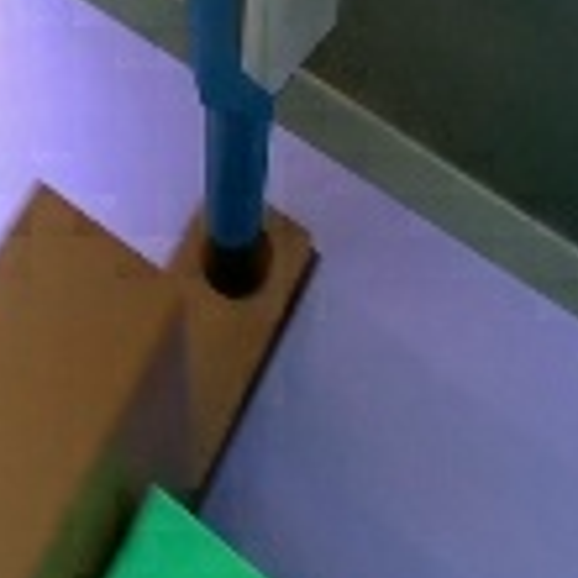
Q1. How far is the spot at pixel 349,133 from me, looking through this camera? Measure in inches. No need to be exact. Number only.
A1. 12

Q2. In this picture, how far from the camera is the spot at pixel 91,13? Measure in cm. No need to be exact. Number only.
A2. 26

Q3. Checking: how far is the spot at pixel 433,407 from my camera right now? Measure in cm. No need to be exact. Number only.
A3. 22

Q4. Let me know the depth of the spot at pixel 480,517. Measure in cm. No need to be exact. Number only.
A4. 21

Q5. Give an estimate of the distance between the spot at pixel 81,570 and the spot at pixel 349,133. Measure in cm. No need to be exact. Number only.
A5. 20

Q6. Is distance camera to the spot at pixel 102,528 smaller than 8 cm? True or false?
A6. False

